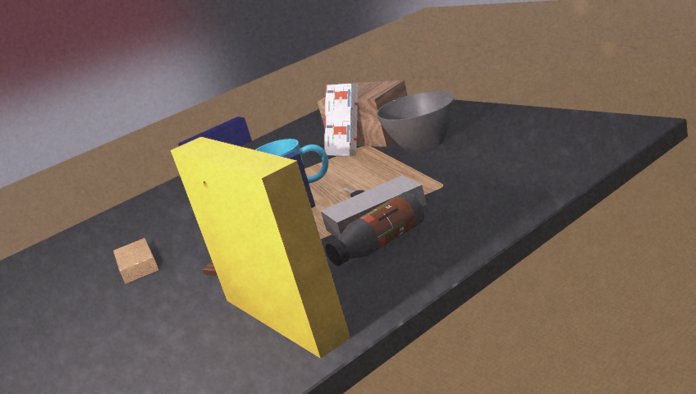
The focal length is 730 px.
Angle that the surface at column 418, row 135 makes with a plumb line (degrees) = 26
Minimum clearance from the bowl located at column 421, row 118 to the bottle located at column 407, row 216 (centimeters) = 21.0
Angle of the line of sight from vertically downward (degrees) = 67
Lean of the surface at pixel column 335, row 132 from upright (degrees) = 26
